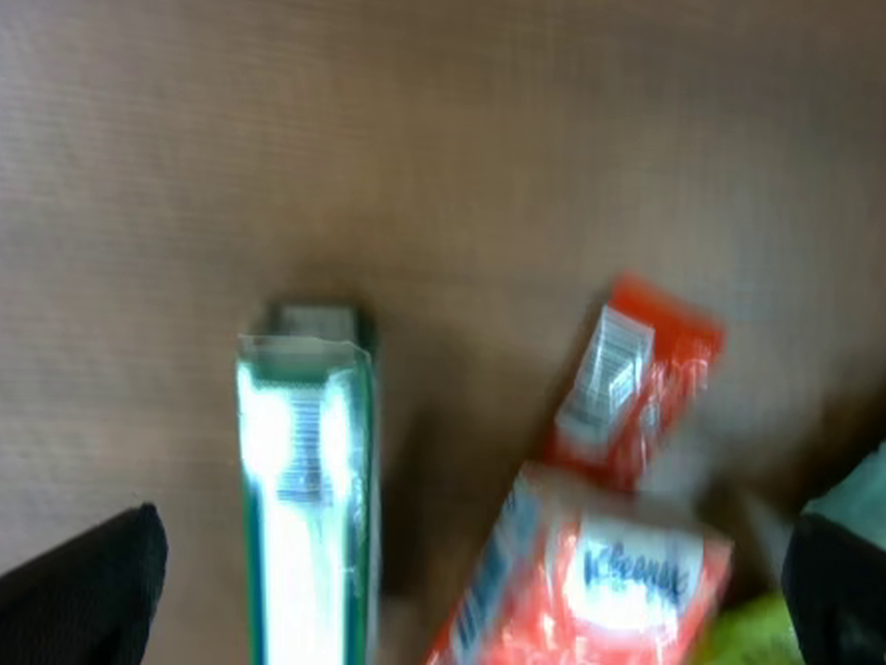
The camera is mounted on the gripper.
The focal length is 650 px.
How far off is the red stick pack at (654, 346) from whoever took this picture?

0.167 meters

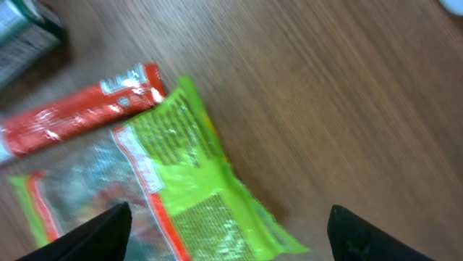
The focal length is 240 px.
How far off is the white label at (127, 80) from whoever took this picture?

0.178 meters

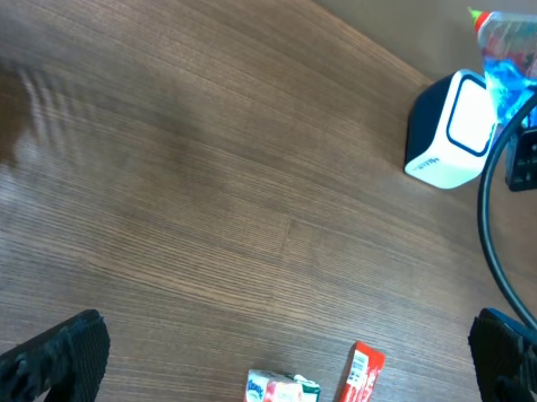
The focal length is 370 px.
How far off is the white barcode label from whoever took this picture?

0.367 meters

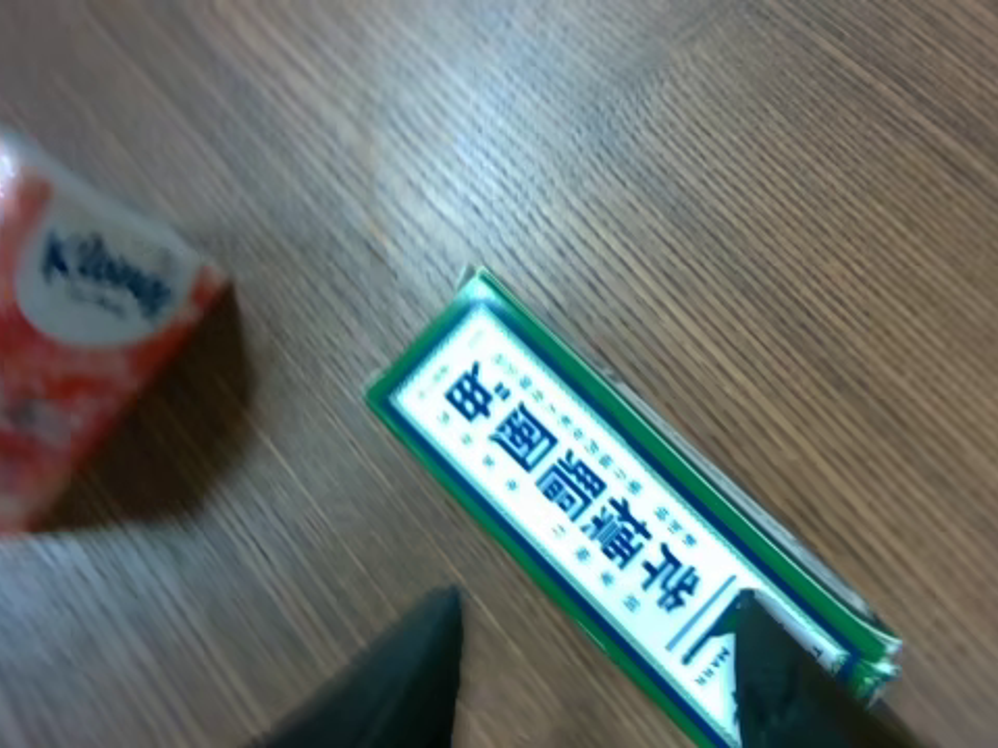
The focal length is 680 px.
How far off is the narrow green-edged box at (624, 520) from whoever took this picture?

0.113 meters

